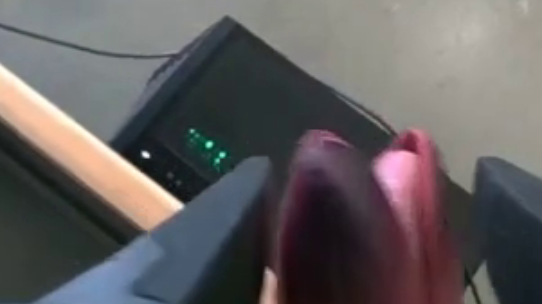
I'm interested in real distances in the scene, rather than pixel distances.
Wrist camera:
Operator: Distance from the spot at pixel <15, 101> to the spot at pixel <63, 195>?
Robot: Roughly 7.0 cm.
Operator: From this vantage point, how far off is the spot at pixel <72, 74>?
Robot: Roughly 128.7 cm.
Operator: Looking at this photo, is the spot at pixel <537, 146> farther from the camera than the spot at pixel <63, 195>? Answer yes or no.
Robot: Yes.
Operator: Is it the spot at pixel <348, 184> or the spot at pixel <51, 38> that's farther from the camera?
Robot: The spot at pixel <51, 38>.
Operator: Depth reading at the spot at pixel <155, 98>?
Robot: Roughly 77.2 cm.
